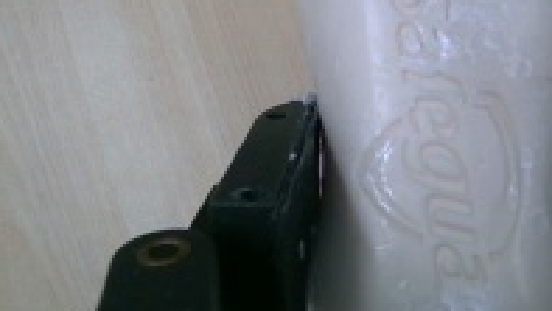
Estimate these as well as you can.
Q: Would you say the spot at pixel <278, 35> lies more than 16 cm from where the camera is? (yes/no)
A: Yes
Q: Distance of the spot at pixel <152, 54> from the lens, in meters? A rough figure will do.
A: 0.21
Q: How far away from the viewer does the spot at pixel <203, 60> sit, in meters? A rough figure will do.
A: 0.21
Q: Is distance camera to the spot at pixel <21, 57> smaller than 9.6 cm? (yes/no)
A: No
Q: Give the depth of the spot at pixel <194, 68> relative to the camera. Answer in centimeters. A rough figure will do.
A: 21
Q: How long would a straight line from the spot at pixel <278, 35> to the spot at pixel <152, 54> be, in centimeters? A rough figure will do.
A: 4
